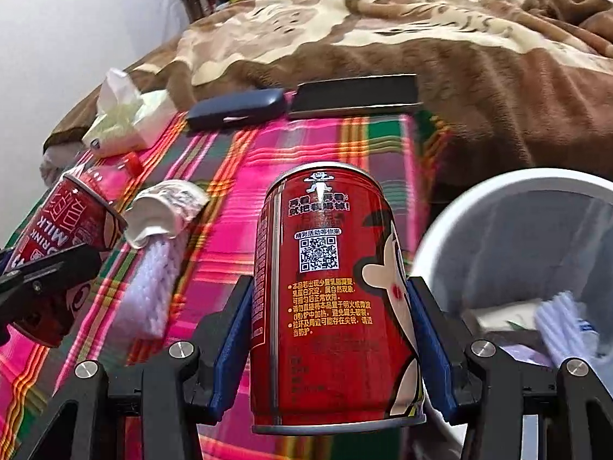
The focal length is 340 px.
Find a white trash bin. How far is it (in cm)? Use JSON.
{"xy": [536, 232], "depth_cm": 26.0}
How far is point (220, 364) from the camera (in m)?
0.074
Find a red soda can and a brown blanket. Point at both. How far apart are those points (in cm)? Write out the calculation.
Red soda can: at (333, 343), depth ~ 8.1 cm
Brown blanket: at (533, 71), depth ~ 49.4 cm
Offset in the image plane ~ 46.5 cm
Depth offset = 49.4 - 8.1 = 41.3 cm
Straight-line distance = sqrt(offset in the image plane**2 + depth offset**2) = sqrt(46.5**2 + 41.3**2) = 62.2 cm
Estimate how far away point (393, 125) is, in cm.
34.1
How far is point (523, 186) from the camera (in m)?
0.240
